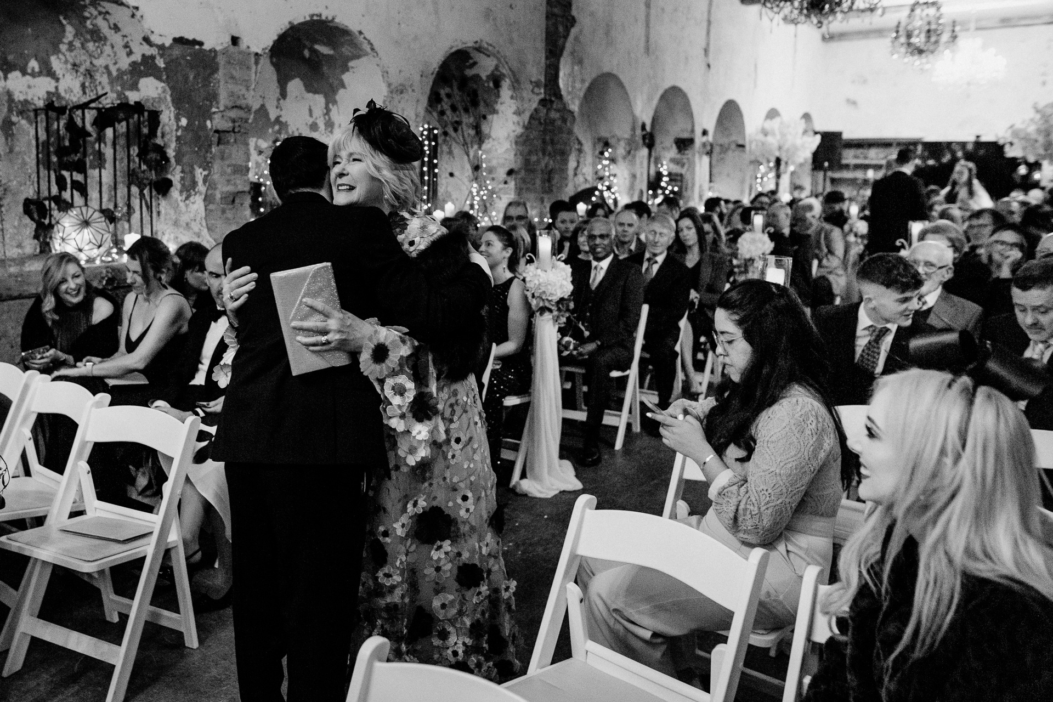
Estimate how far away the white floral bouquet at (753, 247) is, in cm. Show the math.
Edges: (736, 245), (774, 245)
Real size ≈ 28.5 cm
Size in pixels = 774 − 736 = 38 px
Focal length ≈ 920 px
Depth = focal length × real size ÷ size in pixels = 920 × 28.5 ÷ 38 = 690.0 cm
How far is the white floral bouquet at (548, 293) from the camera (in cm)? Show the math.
Edges: (556, 260), (557, 326)
Real size ≈ 34.3 cm
Size in pixels = √((557 − 556)² + (326 − 260)²) = 66 px
Depth = focal length × real size ÷ size in pixels = 920 × 34.3 ÷ 66 = 478.1 cm
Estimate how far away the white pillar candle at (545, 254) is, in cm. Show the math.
Edges: (545, 233), (544, 270)
Real size ≈ 18.8 cm
Size in pixels = √((545 − 544)² + (270 − 233)²) = 37 px
Depth = focal length × real size ÷ size in pixels = 920 × 18.8 ÷ 37 = 467.5 cm
